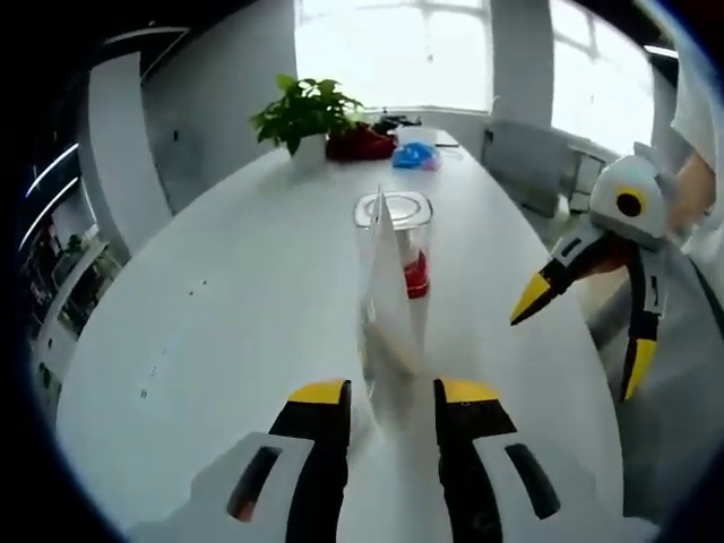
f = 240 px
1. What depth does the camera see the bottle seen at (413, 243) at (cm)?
12.8cm.
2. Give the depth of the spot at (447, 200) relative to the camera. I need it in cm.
I'd estimate 49.6cm.
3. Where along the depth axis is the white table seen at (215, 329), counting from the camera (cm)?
26.3cm or so.
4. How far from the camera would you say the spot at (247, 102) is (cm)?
Roughly 149.3cm from the viewpoint.
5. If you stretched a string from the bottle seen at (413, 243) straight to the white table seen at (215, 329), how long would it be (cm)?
Estimated: 29.6cm.
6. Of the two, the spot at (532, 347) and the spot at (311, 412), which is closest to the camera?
The spot at (311, 412), it seems.
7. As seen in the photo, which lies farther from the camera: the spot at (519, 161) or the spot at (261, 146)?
The spot at (261, 146) is deeper.
